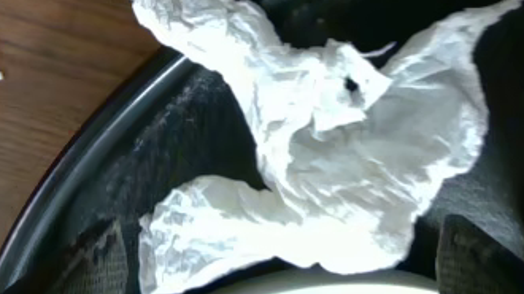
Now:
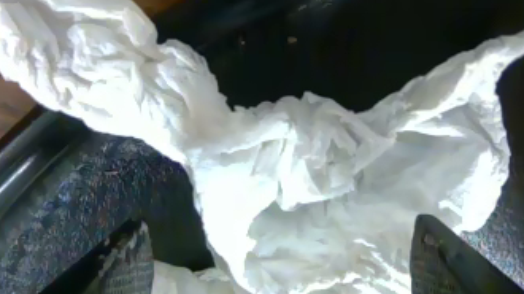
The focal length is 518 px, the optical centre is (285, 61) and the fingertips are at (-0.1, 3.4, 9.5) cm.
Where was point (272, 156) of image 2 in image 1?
[308, 85]
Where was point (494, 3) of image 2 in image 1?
out of view
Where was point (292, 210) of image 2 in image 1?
[322, 140]
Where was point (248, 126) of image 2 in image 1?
[293, 55]
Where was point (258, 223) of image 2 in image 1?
[295, 146]
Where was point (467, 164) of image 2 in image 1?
[452, 112]
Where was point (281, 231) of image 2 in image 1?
[313, 155]
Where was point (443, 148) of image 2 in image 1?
[433, 103]
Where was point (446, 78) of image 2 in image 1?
[426, 34]
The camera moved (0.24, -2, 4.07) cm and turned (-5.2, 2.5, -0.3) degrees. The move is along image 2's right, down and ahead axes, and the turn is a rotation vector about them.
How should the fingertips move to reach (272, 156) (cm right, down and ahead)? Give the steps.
Match in image 1: (308, 85)
Lens distortion: small
With the camera's turn undone = (308, 85) rotated by (5.2, -2.5, 0.3) degrees = (285, 38)
Parallax in y = 38 - 156 = -118 px
Pixels from centre = 38 - 61 = -23 px
Depth = (focal length * move down - pixels from centre * move ahead) / parallax = (518 * (-2) - (-23) * 4.07) / (-118) = (-1036 - (-93.61)) / (-118) = -942.39 / (-118) = 8.0 cm
Right of the camera = (x - centre x) * depth / focal length = (272 - 285) * 8.0 / 518 = -0.2 cm
Down from the camera = (y - centre y) * depth / focal length = (156 - 61) * 8.0 / 518 = 1.5 cm
From the fingertips = (right, down, depth) - fingertips = (-0.2, 1.5, 8.0) - (-0.1, 3.4, 9.5) = (-0.1, -1.9, -1.5) cm
Would closing now pinch that exact spot? no
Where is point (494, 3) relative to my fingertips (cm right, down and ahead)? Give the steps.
Match in image 1: out of view, so can't triangulate
Depth by eye ≈ 10.9 cm
Right of the camera = (x - centre x) * depth / focal length = (494 - 285) * 10.9 / 518 = 4.4 cm
Down from the camera = (y - centre y) * depth / focal length = (3 - 61) * 10.9 / 518 = -1.2 cm
From the fingertips = (right, down, depth) - fingertips = (4.4, -1.2, 10.9) - (-0.1, 3.4, 9.5) = (4.5, -4.6, 1.4) cm
Would closing now pinch that exact spot? no
